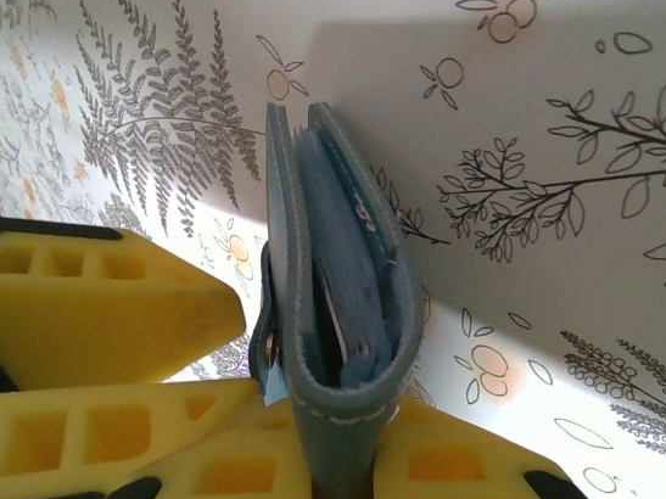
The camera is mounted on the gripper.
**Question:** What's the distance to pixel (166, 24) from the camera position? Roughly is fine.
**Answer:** 6 inches

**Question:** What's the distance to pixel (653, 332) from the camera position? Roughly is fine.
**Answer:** 3 inches

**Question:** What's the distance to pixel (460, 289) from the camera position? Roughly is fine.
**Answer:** 4 inches

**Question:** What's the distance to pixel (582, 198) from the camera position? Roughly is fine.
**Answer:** 3 inches

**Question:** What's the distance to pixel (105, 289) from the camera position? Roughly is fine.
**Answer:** 4 inches

